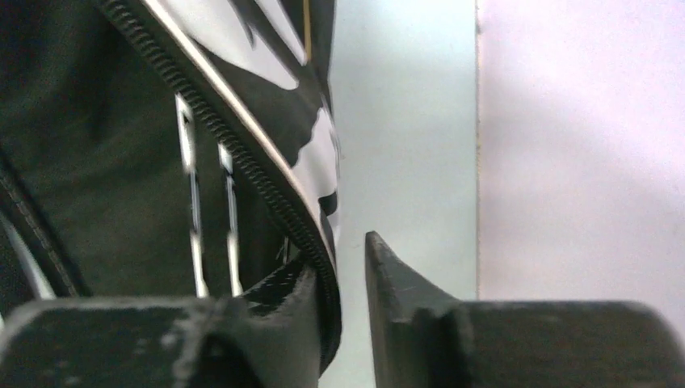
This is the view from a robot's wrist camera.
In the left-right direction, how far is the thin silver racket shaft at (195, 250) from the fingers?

0.121 metres to the left

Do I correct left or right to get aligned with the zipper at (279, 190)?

left

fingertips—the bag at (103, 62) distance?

0.223 metres

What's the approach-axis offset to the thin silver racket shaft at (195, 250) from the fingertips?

0.063 metres

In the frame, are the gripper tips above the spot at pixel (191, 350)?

yes

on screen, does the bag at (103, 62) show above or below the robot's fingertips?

above

